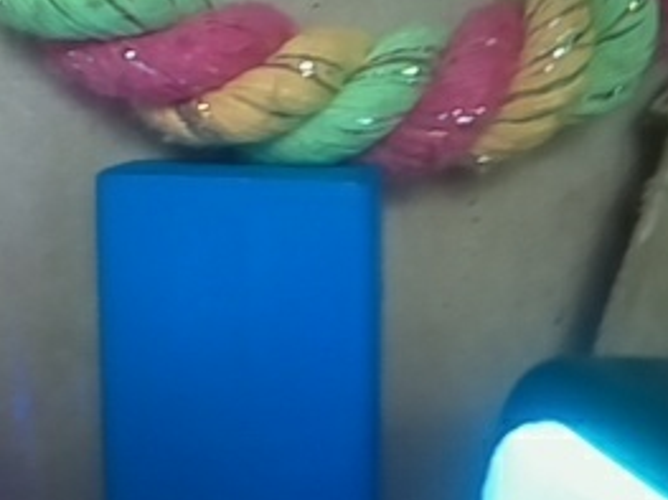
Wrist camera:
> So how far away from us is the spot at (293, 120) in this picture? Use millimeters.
90
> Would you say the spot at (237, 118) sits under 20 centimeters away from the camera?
Yes
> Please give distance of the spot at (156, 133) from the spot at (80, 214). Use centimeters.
1.4
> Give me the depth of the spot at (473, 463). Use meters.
0.120
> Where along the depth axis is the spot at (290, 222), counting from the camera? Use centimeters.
8.7
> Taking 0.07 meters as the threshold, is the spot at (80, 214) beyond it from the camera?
Yes
